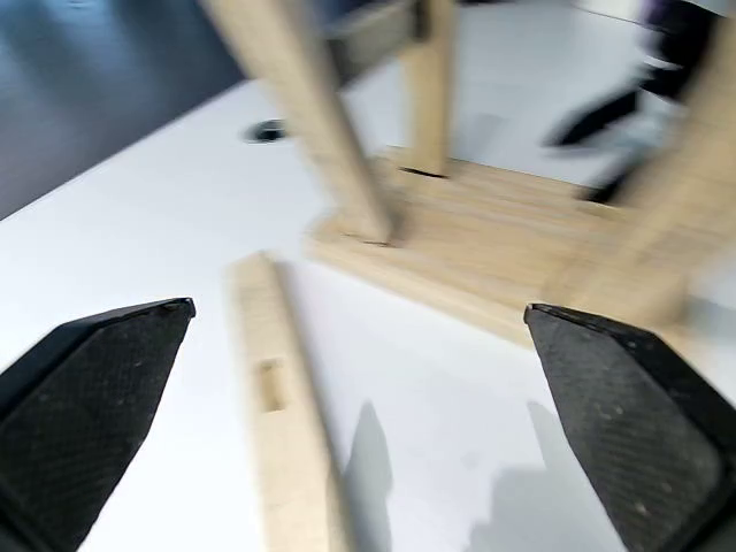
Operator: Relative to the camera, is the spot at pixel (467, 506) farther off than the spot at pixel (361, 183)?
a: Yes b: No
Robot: b: No
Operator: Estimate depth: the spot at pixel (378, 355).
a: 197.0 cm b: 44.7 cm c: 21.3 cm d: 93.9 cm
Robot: c: 21.3 cm
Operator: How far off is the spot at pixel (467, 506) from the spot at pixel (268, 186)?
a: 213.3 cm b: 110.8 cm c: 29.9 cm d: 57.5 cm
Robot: c: 29.9 cm
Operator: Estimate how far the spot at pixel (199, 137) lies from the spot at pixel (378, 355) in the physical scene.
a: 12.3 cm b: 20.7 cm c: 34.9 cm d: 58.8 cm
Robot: c: 34.9 cm
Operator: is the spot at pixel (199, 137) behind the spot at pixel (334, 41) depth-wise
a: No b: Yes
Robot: b: Yes
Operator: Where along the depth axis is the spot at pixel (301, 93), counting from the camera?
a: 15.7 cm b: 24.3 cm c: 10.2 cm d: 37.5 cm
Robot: a: 15.7 cm
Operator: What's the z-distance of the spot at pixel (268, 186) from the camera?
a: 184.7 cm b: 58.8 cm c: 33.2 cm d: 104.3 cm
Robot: c: 33.2 cm
